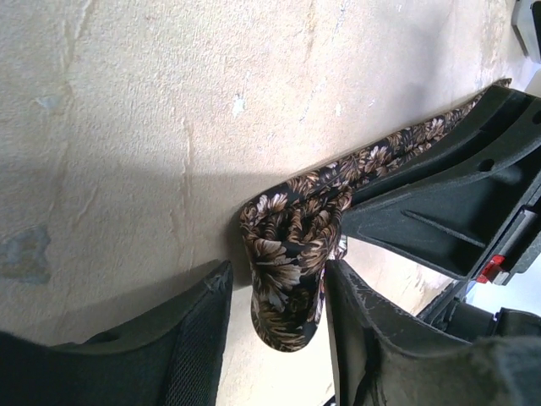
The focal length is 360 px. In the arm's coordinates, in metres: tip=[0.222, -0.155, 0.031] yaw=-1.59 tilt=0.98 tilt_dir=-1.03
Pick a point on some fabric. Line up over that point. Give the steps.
Fabric: pixel (290, 217)
Spot straight below the gripper: (285, 267)
Error right in the image: about 0.019 m
Error up in the image: about 0.012 m
Image right, in the arm's axes = (cos(yaw), sin(yaw)) = (cos(-1.59), sin(-1.59)) = (-0.019, -1.000)
Image up, in the arm's axes = (-sin(yaw), cos(yaw)) = (1.000, -0.019)
Move = error right * image right + error up * image up = 0.019 * (-0.019, -1.000) + 0.012 * (1.000, -0.019) = (0.012, -0.019) m
Goal = tip + move = (0.222, -0.155) + (0.012, -0.019) = (0.234, -0.174) m
Length of the move = sqrt(0.012^2 + (-0.019)^2) = 0.022 m
Lined up before the move (within 0.02 m)? 0.022 >= 0.02, so no
